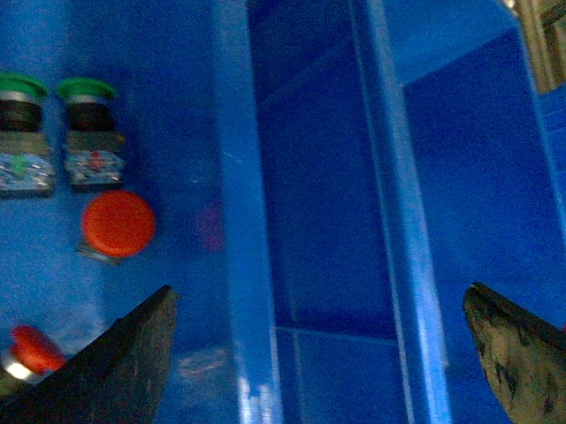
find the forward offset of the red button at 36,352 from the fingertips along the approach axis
approx. 6.6 cm
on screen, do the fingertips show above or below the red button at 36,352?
above
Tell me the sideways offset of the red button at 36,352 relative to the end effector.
15.8 cm to the left
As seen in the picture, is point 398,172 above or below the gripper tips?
above
